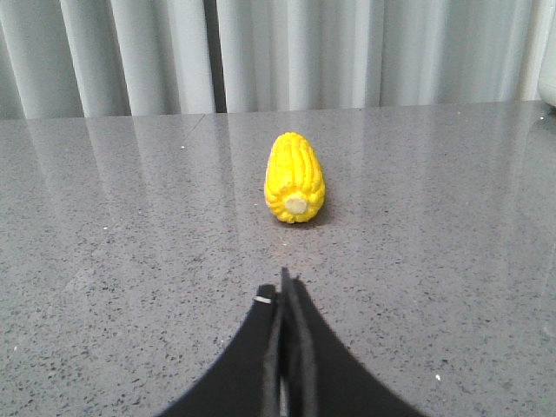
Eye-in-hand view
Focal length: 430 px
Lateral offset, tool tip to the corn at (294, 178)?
11 millimetres to the right

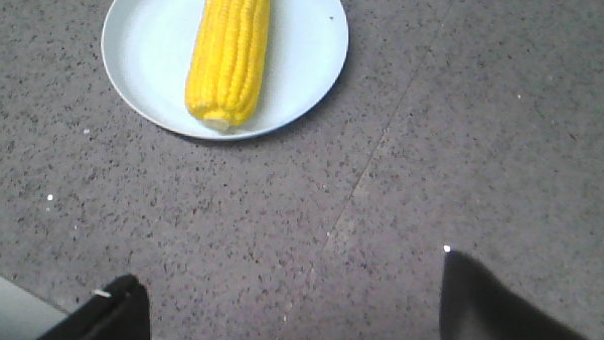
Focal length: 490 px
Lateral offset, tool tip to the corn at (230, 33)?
46 millimetres to the left

